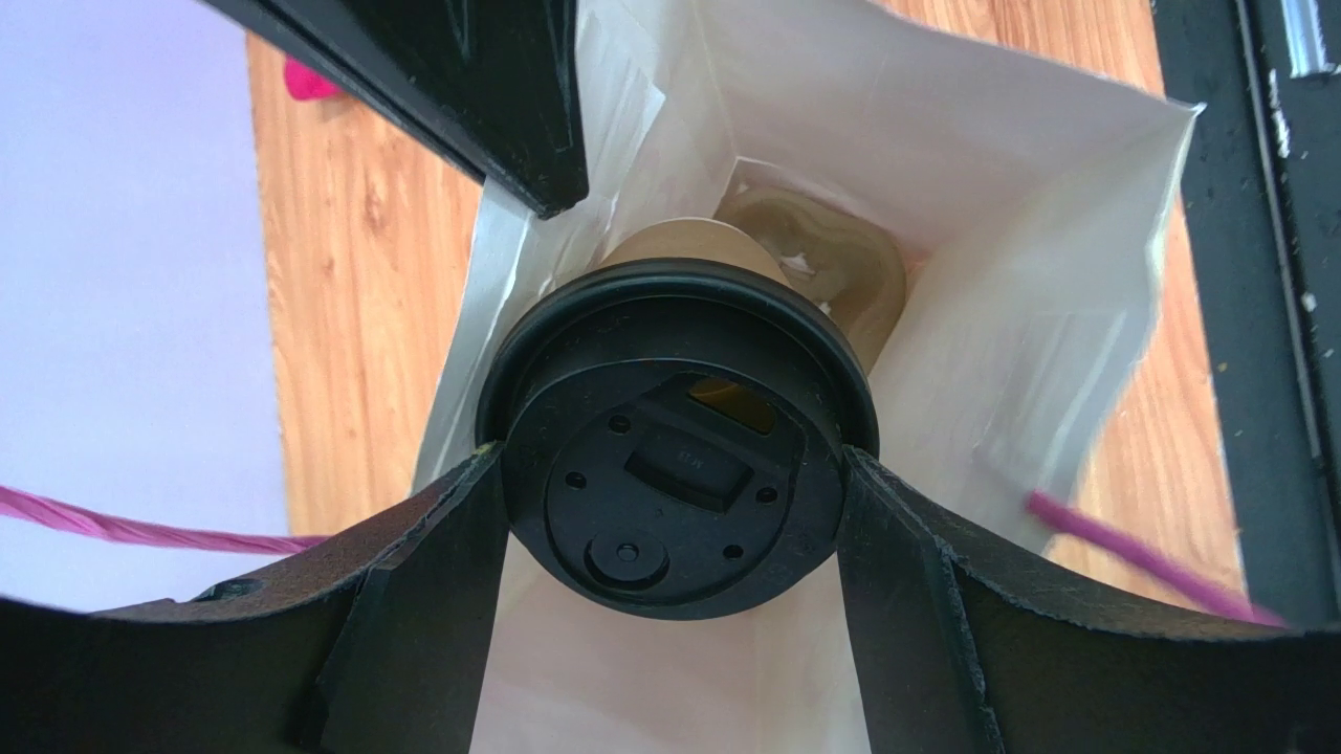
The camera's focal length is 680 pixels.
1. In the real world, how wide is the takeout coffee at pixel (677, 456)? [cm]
I'd put it at 8.2 cm.
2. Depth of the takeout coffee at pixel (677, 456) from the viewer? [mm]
The takeout coffee at pixel (677, 456) sits about 142 mm away.
